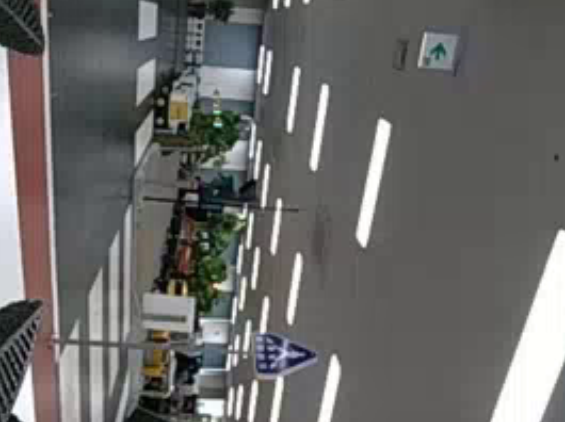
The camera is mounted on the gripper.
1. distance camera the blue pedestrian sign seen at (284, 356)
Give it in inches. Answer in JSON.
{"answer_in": 138.2}
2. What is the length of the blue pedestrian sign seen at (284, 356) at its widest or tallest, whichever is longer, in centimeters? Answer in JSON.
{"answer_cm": 48.3}
